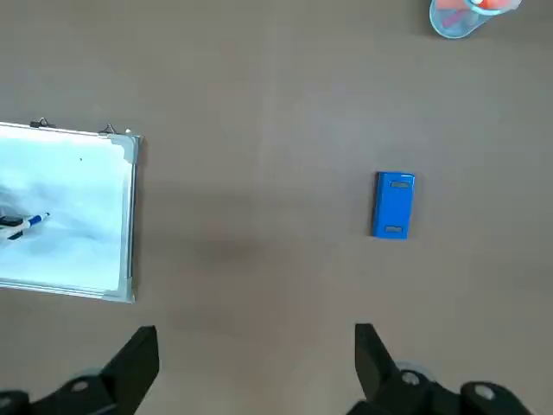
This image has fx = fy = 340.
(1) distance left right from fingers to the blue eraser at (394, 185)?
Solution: right by 193 mm
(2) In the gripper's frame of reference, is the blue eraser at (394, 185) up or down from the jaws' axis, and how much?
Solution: up by 48 mm
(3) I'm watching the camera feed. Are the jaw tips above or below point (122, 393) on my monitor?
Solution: above
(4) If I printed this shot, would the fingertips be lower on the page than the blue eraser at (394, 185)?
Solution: yes
